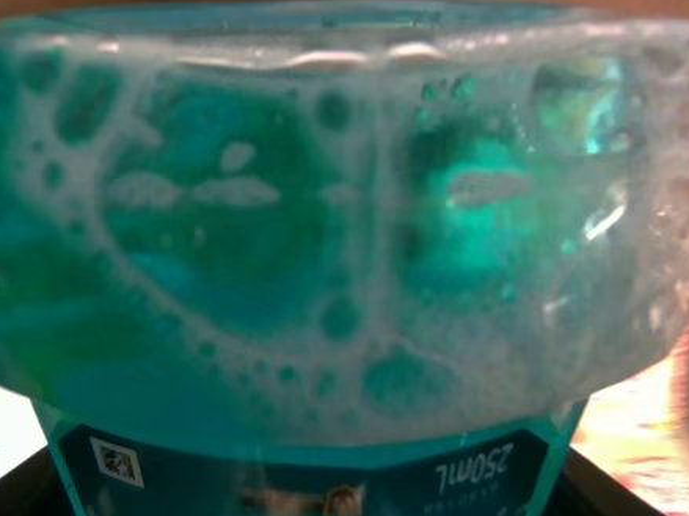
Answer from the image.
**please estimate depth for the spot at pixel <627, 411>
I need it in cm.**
Roughly 24.5 centimeters.

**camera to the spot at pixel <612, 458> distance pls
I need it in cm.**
24.6 centimeters or so.

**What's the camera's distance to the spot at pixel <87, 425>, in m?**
Depth: 0.056 meters.

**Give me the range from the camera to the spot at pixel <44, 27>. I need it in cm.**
That's 13.4 centimeters.

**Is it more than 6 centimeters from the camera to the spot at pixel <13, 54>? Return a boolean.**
True

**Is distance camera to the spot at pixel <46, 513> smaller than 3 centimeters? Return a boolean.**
False

